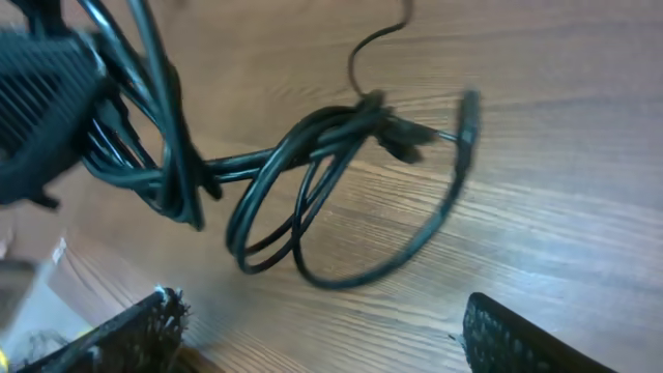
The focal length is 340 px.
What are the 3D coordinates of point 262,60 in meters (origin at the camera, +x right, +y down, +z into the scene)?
(-0.134, -0.254, 0.684)

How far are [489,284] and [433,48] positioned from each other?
33.9 cm

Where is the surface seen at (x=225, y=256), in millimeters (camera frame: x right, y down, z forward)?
(-171, 118, 556)

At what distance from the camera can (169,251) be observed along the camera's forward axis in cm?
62.9

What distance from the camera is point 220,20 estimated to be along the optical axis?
32.41 inches

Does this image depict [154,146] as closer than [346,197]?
No

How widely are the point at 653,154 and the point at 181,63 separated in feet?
2.965

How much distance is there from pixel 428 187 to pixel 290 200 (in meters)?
0.213

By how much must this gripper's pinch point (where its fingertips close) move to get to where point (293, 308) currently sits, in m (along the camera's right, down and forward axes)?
(-0.048, 0.135, 0.368)

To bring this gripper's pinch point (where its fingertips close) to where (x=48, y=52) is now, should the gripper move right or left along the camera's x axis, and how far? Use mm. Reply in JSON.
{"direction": "left", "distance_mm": 96}

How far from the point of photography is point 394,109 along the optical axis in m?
0.492

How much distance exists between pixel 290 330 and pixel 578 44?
20.06 inches

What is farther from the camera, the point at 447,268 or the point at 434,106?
the point at 434,106

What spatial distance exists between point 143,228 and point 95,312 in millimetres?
194

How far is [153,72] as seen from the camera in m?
0.109

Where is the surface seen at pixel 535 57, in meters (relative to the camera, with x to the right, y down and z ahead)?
(0.259, -0.160, 0.418)

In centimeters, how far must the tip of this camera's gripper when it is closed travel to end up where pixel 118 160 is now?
10.9

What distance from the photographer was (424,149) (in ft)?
1.469

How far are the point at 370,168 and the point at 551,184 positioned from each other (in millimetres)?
218

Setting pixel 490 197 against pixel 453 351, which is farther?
pixel 490 197

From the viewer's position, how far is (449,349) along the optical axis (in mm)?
357

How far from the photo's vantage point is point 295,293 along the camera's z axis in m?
0.469

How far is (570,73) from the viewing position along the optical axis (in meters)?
0.392

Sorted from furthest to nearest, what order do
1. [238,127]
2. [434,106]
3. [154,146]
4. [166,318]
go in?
[154,146] → [238,127] → [434,106] → [166,318]

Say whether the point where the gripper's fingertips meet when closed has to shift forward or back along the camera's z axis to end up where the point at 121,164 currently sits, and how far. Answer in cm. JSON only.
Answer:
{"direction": "forward", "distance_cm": 4.6}

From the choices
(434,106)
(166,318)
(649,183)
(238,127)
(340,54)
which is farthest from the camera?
(238,127)

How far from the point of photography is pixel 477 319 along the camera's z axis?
0.087 metres
